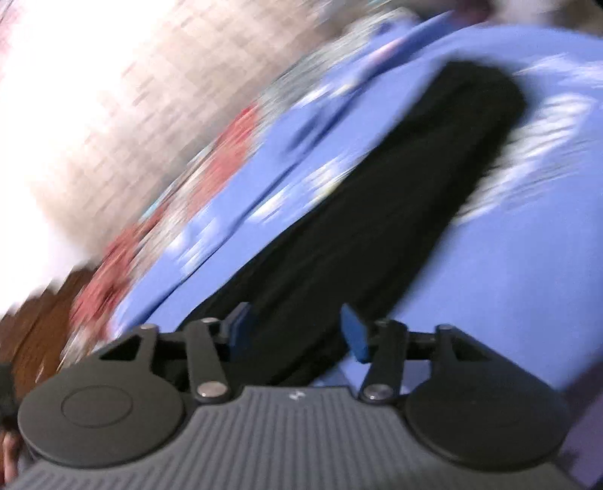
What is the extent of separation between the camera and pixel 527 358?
99 millimetres

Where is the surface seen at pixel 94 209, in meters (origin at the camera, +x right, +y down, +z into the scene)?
(-1.285, -0.239, 1.457)

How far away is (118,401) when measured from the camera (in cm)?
4.6

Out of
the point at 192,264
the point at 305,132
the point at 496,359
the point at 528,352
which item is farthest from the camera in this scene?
the point at 192,264

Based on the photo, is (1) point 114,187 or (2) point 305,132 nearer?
(2) point 305,132

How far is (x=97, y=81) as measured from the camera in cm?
109.0

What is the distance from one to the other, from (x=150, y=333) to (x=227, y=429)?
49 mm

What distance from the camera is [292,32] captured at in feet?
3.843

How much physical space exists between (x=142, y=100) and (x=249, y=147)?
3.404 ft

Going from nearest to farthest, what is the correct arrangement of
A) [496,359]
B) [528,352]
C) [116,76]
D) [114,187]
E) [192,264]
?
1. [496,359]
2. [528,352]
3. [192,264]
4. [116,76]
5. [114,187]

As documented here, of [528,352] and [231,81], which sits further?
[231,81]

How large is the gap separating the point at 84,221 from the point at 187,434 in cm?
199.1

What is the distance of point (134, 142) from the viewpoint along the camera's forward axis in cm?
131.2

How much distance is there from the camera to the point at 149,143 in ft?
4.372

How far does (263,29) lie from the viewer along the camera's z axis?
114.2 centimetres

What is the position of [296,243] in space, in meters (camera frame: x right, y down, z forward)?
(-0.001, -0.003, 0.298)

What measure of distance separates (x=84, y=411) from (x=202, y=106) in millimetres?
1554

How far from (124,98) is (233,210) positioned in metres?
1.231

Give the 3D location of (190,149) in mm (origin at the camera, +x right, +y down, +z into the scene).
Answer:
(-579, -531, 1409)

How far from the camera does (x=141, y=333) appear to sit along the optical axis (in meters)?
0.080

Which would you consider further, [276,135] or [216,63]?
[216,63]

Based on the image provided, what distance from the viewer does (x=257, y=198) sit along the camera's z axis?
558mm

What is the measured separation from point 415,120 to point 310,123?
325 millimetres
